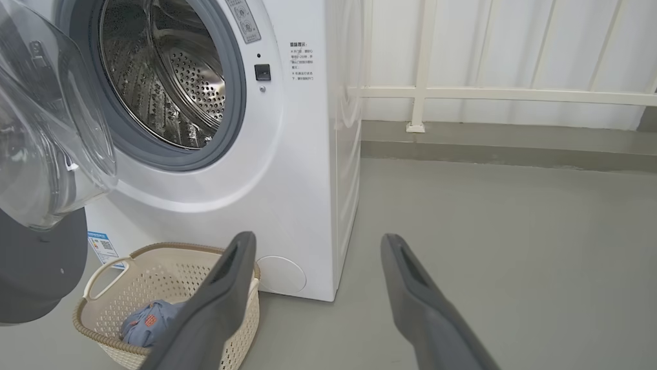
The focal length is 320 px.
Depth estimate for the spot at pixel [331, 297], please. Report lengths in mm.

587

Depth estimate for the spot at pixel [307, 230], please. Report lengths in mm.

523

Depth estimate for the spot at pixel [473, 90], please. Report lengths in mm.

1115

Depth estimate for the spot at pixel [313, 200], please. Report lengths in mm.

492

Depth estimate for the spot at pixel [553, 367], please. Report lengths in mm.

493

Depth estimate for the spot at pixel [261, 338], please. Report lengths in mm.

555

